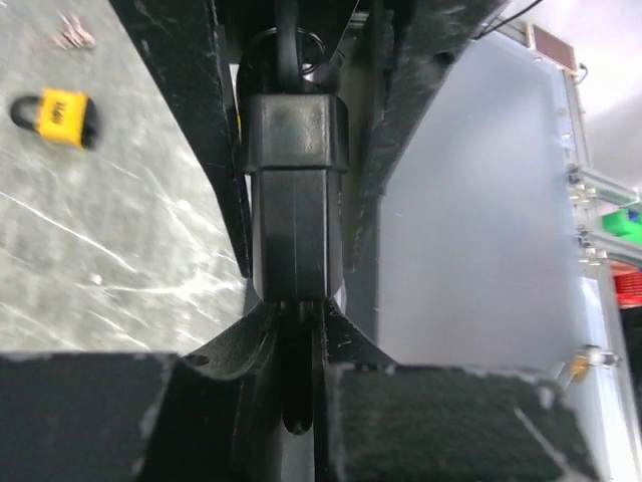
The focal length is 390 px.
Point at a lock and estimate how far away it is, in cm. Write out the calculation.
Pixel: (67, 114)
Endpoints: (51, 141), (58, 89)
Apparent size = √((58 - 51)² + (141 - 89)²) = 52 px
Physical size ≈ 4.8 cm
Distance = focal length × physical size / apparent size = 390 × 4.8 / 52 = 36.0 cm
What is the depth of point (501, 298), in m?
0.539
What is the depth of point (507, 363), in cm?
51.3
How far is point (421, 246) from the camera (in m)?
0.505
